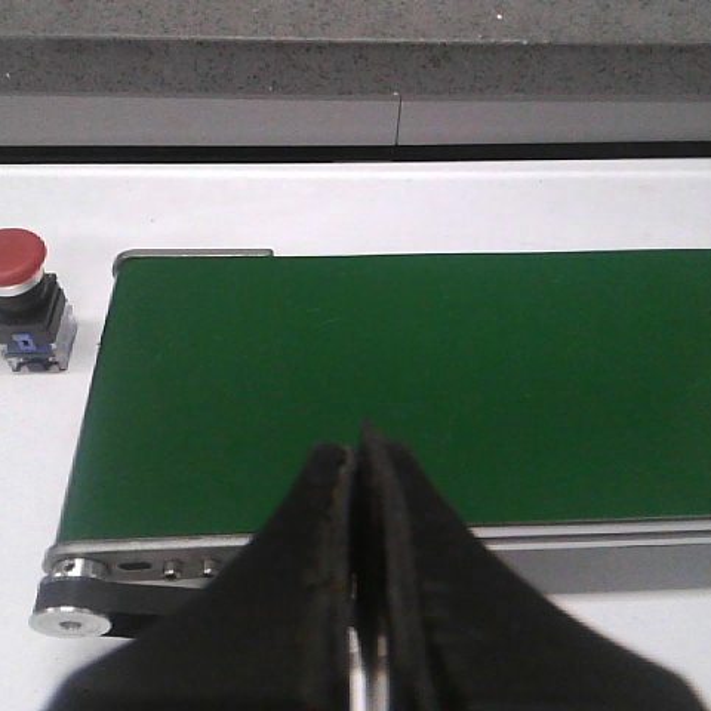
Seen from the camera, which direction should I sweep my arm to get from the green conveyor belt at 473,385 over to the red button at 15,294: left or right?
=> left
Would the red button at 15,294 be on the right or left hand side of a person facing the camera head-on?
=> right
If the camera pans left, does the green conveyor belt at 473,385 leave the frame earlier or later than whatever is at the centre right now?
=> earlier
